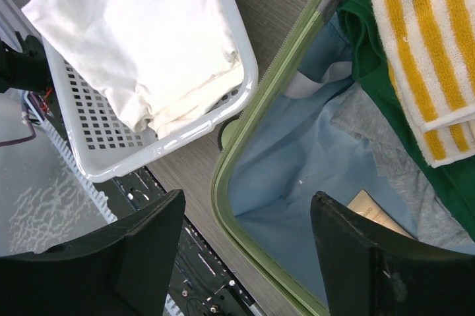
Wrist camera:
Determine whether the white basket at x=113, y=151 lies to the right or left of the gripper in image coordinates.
left
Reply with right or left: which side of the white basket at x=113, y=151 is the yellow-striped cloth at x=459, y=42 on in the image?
right
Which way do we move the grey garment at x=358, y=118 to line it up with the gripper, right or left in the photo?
left
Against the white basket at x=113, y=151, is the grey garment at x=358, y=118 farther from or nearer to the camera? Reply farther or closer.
closer
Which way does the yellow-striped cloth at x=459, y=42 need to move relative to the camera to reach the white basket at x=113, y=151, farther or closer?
farther
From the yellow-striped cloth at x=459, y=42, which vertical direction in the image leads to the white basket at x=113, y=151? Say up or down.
down
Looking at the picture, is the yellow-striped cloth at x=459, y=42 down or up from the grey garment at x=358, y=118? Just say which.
up
